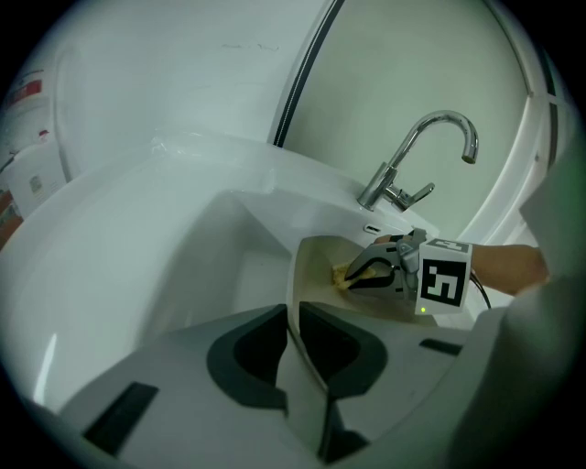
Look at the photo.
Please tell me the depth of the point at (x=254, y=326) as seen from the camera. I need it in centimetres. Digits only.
6.4
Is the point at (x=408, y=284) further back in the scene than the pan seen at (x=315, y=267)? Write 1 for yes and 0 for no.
0
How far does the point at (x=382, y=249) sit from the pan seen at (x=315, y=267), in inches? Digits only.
4.4
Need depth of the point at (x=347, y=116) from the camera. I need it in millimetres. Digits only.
334
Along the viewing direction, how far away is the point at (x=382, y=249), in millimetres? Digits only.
191
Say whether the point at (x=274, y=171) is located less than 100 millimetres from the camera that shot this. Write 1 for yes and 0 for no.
0
